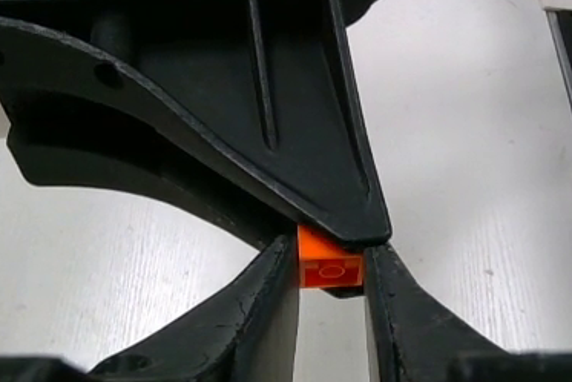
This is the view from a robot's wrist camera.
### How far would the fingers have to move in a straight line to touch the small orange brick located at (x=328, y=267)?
0.8 centimetres

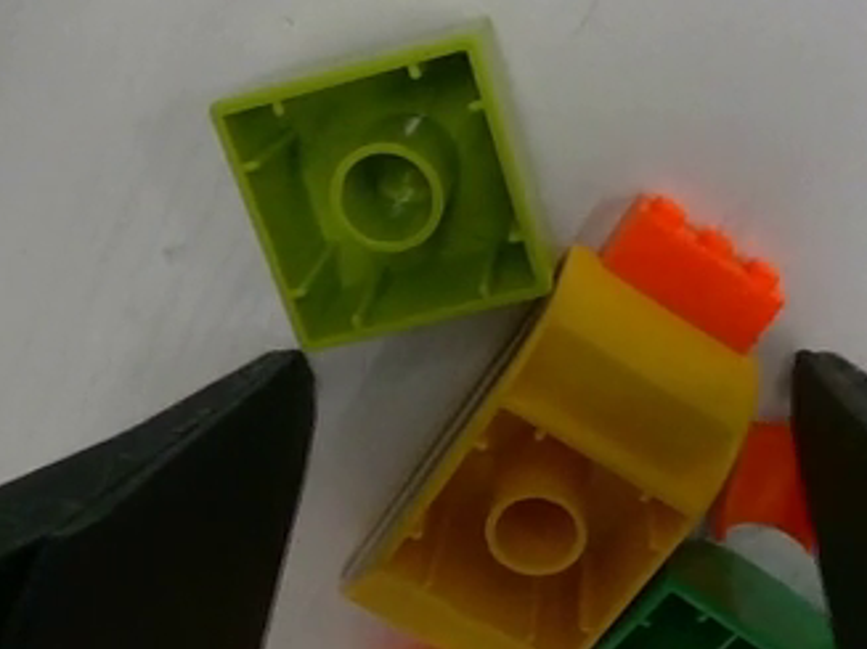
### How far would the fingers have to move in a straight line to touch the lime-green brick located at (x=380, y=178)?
3.9 centimetres

